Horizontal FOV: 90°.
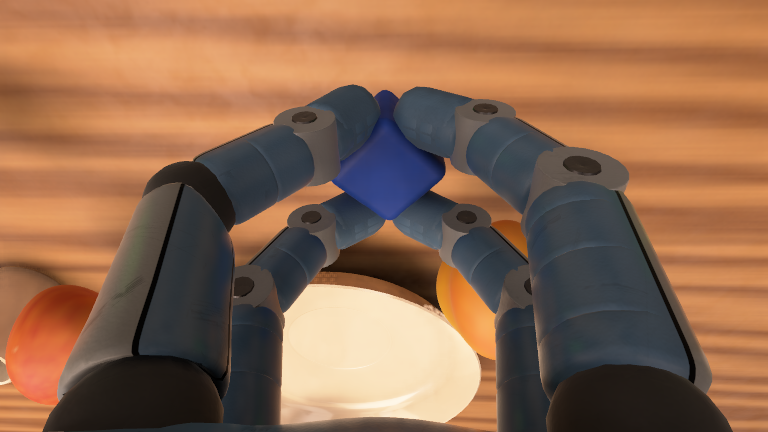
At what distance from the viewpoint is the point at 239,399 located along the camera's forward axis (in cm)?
7.9

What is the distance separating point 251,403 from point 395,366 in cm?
44.3

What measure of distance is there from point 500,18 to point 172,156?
0.275 m

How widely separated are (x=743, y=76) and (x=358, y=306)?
376mm

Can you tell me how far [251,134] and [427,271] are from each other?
32.7 centimetres

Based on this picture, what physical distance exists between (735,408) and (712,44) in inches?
22.75

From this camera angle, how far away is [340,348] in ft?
1.576

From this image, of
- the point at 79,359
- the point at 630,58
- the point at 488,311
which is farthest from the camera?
the point at 630,58

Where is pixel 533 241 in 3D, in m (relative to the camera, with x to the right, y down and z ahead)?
(0.027, 0.005, 0.071)

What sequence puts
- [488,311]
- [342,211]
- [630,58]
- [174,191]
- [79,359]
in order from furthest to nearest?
[630,58] > [488,311] > [342,211] > [174,191] > [79,359]

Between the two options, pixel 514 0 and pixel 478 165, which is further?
pixel 514 0

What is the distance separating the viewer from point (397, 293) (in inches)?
13.66

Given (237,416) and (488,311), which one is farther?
(488,311)

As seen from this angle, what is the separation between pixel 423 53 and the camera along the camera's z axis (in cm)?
26.8

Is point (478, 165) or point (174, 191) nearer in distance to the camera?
point (174, 191)

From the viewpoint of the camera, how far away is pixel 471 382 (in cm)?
43.3

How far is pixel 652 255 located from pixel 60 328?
355 mm

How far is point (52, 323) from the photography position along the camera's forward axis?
27.5cm

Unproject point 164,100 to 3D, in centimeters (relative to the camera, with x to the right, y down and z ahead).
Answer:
(-16.7, -8.8, 29.4)

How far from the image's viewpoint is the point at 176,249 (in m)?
0.061

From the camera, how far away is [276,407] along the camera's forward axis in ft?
0.278

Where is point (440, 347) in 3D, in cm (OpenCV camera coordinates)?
(6.6, 15.4, 45.2)

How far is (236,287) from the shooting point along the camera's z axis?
10.3cm
